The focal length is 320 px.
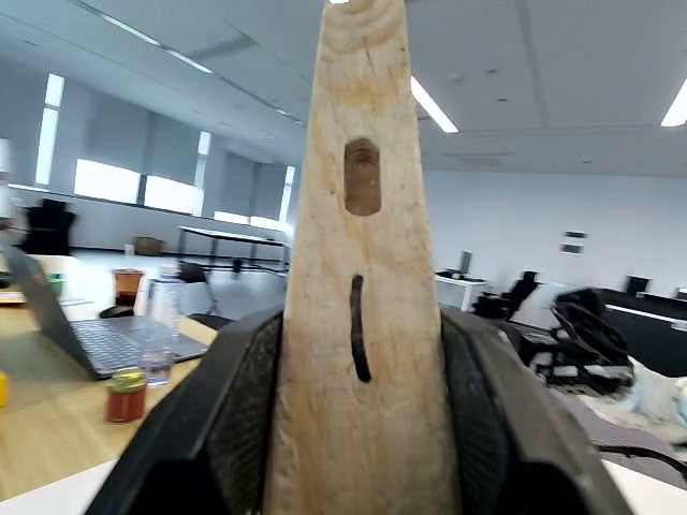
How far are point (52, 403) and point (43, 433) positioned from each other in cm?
7.3

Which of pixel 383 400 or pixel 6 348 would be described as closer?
pixel 383 400

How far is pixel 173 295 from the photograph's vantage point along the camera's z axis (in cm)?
59.8

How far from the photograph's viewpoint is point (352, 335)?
3.10 inches

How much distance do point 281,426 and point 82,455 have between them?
0.500m

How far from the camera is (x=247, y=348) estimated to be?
0.220 feet

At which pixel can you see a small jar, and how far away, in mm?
[125,396], 470 mm

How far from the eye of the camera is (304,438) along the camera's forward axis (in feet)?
0.239

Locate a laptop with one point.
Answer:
(96, 337)

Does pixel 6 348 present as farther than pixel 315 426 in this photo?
Yes

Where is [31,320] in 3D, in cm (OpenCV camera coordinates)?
(-73.4, 8.6, 73.6)

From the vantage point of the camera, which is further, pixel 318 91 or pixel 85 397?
pixel 85 397

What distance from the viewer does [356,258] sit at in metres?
0.083

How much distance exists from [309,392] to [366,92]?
3.42 inches

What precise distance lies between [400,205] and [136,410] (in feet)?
1.827

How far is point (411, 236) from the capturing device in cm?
8.6

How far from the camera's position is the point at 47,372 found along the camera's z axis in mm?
555

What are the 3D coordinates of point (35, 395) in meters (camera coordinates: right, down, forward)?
(-0.488, 0.174, 0.494)

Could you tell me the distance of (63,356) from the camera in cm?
61.5
